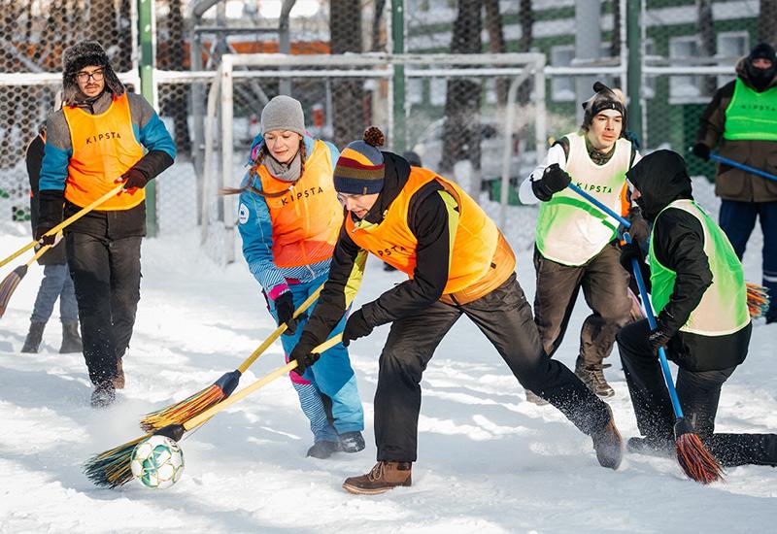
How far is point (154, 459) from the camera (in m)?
8.677
